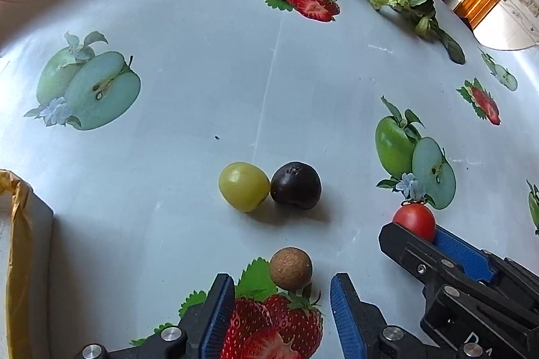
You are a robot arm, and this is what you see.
If you put the green grape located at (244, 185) next to the apple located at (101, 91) on a table, which would be longer?
[1] the green grape [2] the apple
-> 2
Toward which side of the frame must the green grape be moved to get to the tomato located at (416, 217)? Choose left or right.
[1] right [2] left
-> 1
Left or right: which way does the green grape travel to reach the apple in this shot?
[1] left [2] right
-> 1
